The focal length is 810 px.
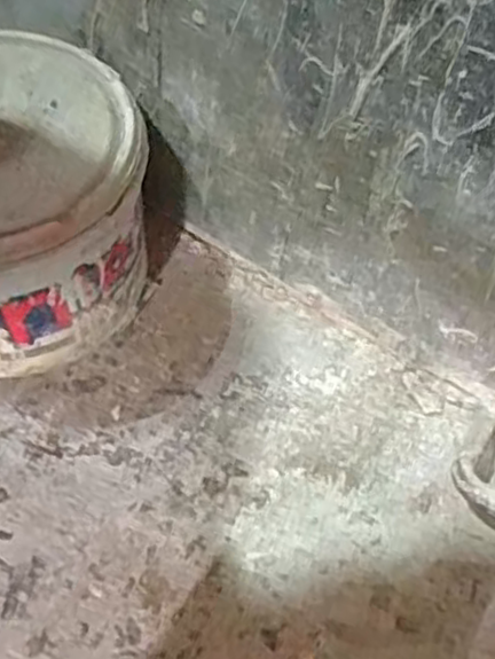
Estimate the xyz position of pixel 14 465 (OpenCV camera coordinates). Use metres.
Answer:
(-0.138, 0.080, 0.486)

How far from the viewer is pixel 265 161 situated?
47.7cm

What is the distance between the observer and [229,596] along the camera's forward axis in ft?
1.50

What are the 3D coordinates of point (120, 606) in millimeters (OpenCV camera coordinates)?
(-68, 148, 450)

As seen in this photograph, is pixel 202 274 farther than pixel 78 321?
Yes

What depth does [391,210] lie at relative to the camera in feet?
1.46

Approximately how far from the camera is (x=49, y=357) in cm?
50.8

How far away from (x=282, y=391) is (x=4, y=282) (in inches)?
7.56

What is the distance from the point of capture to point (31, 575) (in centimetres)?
45.5

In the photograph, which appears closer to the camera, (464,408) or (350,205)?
(350,205)

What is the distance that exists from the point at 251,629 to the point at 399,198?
0.24 m

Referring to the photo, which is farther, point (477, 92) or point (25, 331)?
point (25, 331)

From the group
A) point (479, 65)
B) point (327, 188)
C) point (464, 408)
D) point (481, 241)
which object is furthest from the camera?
point (464, 408)

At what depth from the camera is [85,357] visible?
525mm

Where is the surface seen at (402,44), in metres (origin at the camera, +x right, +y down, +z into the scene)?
(0.072, -0.132, 0.363)

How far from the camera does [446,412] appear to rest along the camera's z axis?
52.7 centimetres

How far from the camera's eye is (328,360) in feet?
1.76

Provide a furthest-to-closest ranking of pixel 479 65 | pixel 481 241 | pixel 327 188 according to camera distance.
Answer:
pixel 327 188 > pixel 481 241 > pixel 479 65

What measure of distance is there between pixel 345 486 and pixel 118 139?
24.5 centimetres

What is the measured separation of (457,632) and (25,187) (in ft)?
1.10

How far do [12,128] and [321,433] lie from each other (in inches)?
10.27

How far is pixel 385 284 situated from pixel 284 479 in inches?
5.21

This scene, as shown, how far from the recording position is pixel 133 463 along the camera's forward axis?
1.625ft
